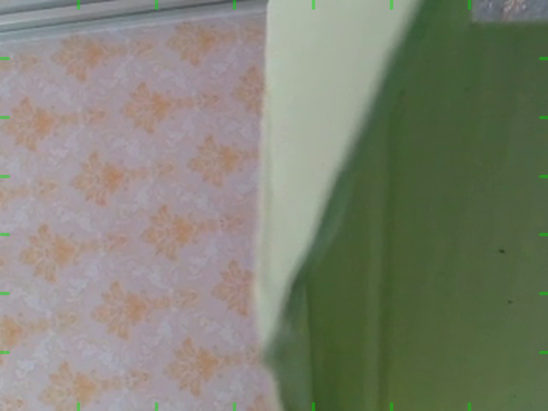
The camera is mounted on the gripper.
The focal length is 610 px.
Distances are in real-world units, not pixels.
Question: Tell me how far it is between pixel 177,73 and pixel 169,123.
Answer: 5.9 centimetres

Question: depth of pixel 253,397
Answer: 61.5 centimetres

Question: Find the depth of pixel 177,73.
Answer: 69.3 centimetres

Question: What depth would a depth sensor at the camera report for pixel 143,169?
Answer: 66.5 centimetres

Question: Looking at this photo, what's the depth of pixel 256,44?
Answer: 70.5 centimetres

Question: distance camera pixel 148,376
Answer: 61.5 centimetres

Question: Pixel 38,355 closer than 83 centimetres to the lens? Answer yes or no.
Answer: yes

